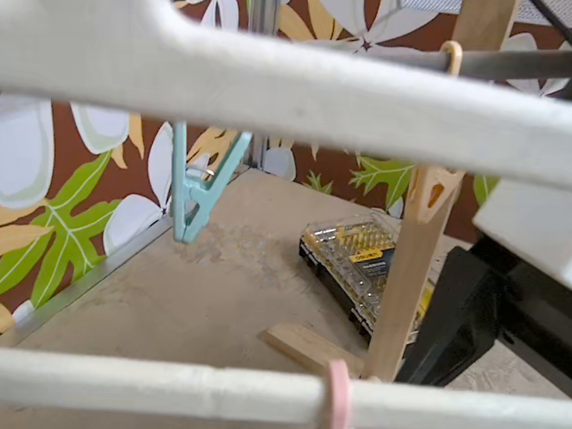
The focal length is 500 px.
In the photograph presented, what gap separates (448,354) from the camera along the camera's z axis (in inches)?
9.00

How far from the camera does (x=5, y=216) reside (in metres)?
0.449

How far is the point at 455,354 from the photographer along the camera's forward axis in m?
0.233

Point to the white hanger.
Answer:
(259, 103)

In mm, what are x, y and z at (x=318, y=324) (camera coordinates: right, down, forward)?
(33, 110, 513)

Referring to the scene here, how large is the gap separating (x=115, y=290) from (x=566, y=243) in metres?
0.466

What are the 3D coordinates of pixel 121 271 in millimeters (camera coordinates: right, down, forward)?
(-183, 62, 544)

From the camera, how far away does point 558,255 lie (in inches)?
5.29

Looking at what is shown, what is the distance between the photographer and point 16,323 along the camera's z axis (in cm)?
48.7

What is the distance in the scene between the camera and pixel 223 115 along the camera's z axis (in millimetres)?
73

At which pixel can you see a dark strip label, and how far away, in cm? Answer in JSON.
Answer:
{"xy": [373, 266], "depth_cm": 53.6}

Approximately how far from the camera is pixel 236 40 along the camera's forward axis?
70 mm

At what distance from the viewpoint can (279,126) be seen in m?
0.075
